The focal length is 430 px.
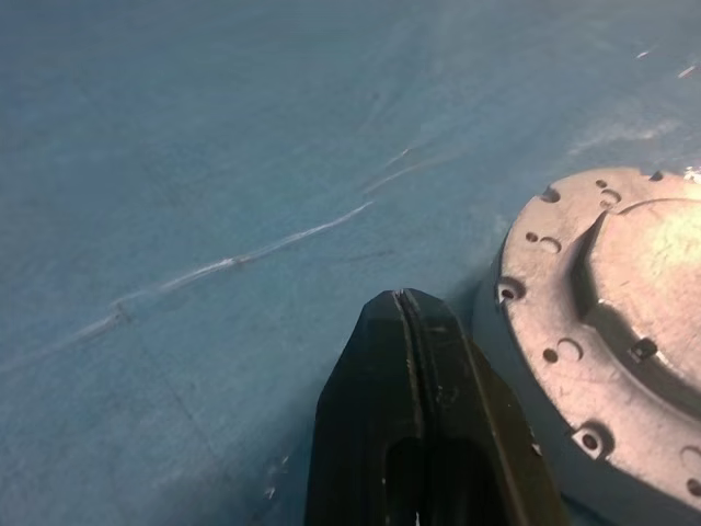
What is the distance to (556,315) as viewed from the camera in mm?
103

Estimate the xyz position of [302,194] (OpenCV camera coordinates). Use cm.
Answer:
(-1.8, -2.5, 15.4)

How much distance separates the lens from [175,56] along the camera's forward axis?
199 mm

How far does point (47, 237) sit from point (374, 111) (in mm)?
131

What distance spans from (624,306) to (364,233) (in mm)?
78

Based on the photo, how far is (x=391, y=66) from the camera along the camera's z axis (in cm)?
20.7

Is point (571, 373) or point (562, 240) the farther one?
point (562, 240)

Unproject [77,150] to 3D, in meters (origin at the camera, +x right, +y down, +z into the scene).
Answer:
(-0.103, -0.043, 0.159)

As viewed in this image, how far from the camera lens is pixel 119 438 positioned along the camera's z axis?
0.336 ft

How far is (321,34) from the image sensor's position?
22.0 centimetres

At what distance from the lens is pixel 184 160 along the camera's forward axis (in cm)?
16.0

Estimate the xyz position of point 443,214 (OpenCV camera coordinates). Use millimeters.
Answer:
(32, -18, 154)

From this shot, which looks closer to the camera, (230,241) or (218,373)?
(218,373)

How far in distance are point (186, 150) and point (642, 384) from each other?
160mm

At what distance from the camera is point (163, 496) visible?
0.315ft

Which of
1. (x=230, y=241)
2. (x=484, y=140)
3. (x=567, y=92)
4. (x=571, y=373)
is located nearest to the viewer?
(x=571, y=373)

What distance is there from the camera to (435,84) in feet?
0.659

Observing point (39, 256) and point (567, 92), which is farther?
point (567, 92)

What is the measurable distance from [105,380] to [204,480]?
0.124 ft

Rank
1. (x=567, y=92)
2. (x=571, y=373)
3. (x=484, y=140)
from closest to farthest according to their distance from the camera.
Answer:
(x=571, y=373), (x=484, y=140), (x=567, y=92)

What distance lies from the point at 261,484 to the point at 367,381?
0.054 meters

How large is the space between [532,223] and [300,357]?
2.92 inches

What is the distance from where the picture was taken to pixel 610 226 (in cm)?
11.3
